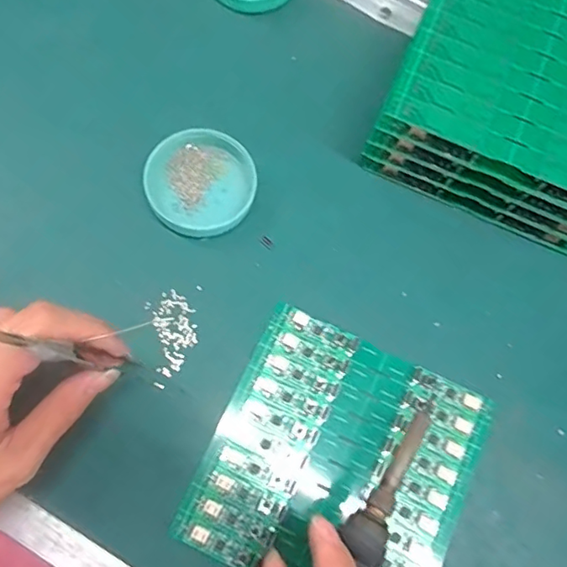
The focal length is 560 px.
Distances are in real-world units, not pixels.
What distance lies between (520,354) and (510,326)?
0.057ft

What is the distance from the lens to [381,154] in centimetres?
34.3

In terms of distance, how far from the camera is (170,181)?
0.34 meters

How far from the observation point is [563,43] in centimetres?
32.2

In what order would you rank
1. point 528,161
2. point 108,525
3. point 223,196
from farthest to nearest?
point 223,196 > point 528,161 > point 108,525

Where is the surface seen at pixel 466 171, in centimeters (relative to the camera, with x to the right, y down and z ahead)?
(10.1, -6.1, 32.1)

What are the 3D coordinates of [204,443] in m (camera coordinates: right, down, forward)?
(-0.043, 0.087, 0.293)

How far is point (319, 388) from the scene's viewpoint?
308mm

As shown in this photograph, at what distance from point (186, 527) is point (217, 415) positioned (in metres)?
0.06

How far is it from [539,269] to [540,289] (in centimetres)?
1.3

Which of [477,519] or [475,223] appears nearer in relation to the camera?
[477,519]

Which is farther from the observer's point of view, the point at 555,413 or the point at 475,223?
the point at 475,223

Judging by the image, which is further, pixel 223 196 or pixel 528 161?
pixel 223 196

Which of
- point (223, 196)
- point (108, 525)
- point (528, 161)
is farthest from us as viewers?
point (223, 196)

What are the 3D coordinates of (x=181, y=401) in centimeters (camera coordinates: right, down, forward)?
(-5.7, 6.5, 29.9)

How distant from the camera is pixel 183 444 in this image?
292 millimetres

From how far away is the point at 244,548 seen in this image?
0.913 feet

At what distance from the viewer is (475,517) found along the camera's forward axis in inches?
11.72

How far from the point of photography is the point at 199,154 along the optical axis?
0.34 metres

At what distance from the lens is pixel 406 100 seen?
300mm

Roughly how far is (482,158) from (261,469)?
202 millimetres

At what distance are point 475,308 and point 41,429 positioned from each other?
0.814 feet

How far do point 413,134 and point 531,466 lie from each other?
192mm
